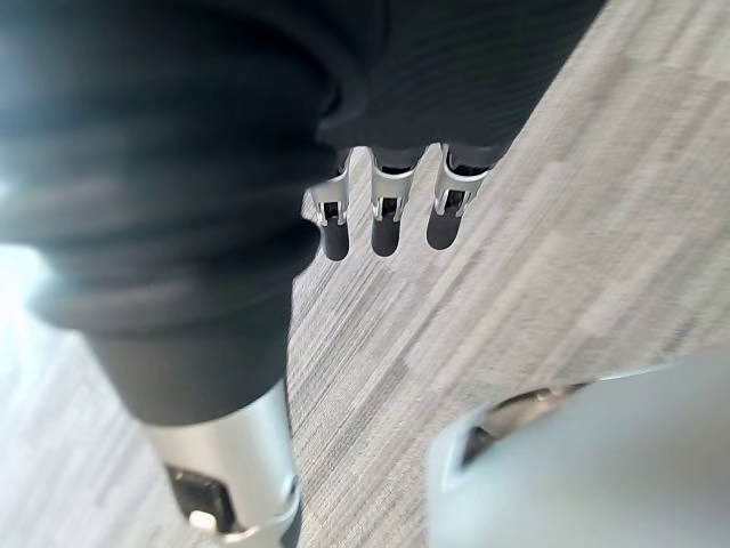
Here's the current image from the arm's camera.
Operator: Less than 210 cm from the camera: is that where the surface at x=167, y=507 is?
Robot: yes
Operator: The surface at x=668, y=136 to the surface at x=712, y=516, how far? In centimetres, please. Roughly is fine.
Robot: Somewhere around 53 cm.
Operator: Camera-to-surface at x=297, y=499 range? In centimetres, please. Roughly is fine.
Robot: Looks like 9 cm.
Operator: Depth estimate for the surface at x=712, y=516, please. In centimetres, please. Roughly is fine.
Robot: 18 cm.
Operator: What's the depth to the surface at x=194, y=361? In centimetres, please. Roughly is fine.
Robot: Looks like 5 cm.
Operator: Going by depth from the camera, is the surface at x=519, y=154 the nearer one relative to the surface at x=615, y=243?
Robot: no
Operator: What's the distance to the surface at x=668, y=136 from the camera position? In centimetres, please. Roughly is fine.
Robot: Depth: 50 cm.
